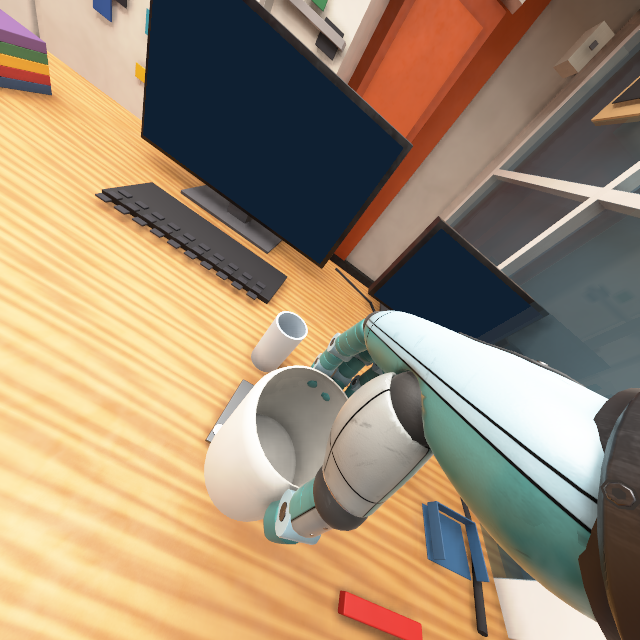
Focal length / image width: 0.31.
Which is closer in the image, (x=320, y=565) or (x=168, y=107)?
(x=320, y=565)

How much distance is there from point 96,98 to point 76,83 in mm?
71

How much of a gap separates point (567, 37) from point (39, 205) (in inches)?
119.36

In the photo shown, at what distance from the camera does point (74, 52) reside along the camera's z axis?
171.3cm

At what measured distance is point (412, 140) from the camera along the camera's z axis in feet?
6.021

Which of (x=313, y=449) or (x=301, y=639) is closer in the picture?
(x=313, y=449)

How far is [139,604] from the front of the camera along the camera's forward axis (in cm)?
24.5

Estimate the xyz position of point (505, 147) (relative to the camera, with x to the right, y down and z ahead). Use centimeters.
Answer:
(156.9, -145.9, 195.1)

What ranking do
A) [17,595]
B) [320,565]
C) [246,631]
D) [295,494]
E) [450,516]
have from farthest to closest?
[450,516]
[320,565]
[246,631]
[17,595]
[295,494]

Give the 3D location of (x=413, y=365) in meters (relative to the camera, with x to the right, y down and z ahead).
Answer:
(0.035, 0.017, 0.085)

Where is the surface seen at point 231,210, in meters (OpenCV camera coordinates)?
(-0.300, -0.371, 0.781)

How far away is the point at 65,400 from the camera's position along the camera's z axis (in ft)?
1.009

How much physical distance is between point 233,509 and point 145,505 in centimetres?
20.6

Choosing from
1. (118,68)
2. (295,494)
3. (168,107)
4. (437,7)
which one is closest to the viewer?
(295,494)

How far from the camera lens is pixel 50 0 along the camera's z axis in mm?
1573

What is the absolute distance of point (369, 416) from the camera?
8.3 centimetres

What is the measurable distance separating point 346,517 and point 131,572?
13.29 inches

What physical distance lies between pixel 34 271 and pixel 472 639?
971mm

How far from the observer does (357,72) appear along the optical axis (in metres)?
1.851

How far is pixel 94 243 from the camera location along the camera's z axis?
18.34 inches

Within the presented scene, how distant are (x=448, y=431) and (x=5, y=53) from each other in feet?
3.788

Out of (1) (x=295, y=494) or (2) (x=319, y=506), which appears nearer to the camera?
(2) (x=319, y=506)

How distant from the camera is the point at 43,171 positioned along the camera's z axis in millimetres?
503
